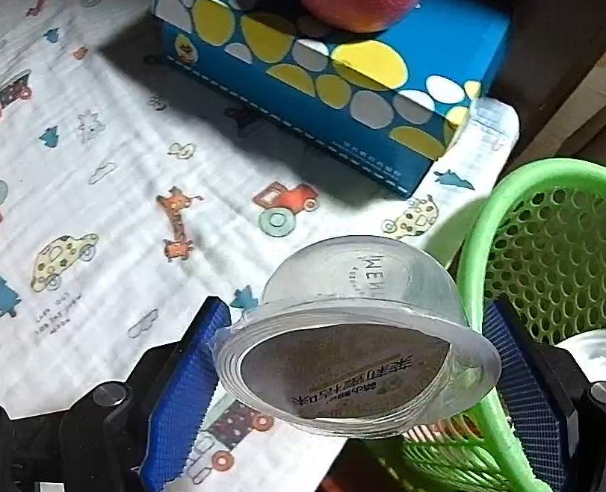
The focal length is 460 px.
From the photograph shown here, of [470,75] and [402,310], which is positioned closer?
[402,310]

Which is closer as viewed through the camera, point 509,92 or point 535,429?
point 535,429

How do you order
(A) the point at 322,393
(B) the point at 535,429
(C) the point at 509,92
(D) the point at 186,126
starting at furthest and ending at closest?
(C) the point at 509,92 > (D) the point at 186,126 > (A) the point at 322,393 > (B) the point at 535,429

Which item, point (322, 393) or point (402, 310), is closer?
point (402, 310)

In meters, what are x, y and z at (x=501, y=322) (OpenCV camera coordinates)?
(0.048, 0.020, 0.105)

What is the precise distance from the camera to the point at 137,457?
0.07 metres

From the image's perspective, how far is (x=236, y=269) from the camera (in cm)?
26.3

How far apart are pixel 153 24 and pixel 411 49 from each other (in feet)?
0.76

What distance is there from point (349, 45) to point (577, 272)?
298mm

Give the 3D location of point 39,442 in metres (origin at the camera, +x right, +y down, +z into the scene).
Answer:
(-0.051, 0.039, 0.072)

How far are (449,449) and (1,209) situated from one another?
0.33 m

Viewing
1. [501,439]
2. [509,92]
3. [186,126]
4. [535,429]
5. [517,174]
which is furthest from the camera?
[509,92]

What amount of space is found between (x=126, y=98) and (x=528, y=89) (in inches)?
12.73

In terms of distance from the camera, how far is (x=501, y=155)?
0.33 m

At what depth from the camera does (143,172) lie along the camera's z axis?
285mm

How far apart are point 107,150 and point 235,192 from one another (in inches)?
3.71

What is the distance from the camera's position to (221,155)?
0.30m

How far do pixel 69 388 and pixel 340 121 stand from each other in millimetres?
225

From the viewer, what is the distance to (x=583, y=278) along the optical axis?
0.37m

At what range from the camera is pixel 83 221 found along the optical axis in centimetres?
26.3

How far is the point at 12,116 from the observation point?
0.932 ft

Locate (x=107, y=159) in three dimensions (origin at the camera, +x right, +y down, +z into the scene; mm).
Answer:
(-131, -54, 285)

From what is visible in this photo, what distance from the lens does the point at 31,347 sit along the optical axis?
224 millimetres
